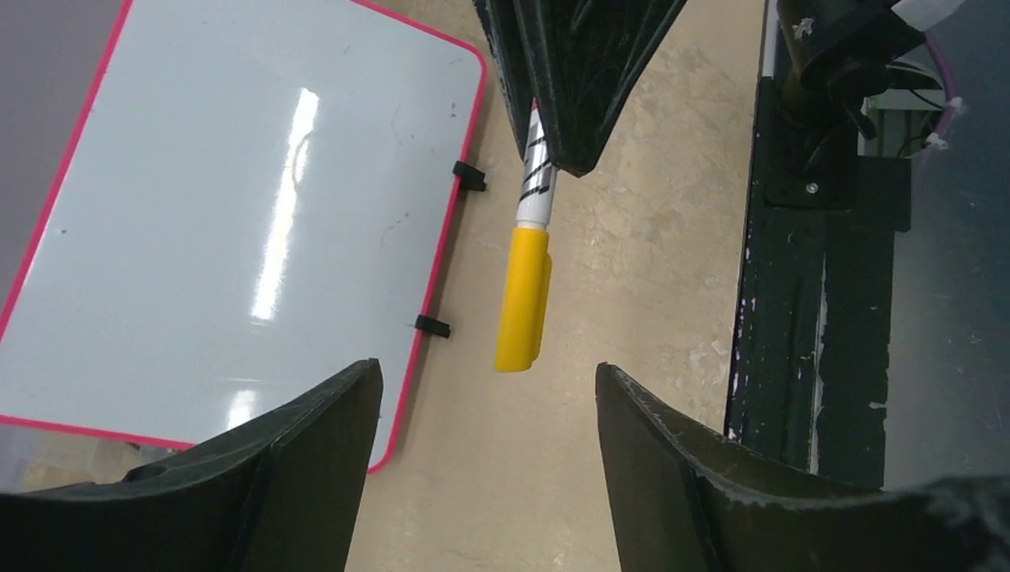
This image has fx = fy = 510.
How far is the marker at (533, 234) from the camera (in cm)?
14.4
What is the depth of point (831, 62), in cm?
34.9
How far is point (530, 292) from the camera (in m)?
0.145
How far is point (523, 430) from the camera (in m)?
0.454
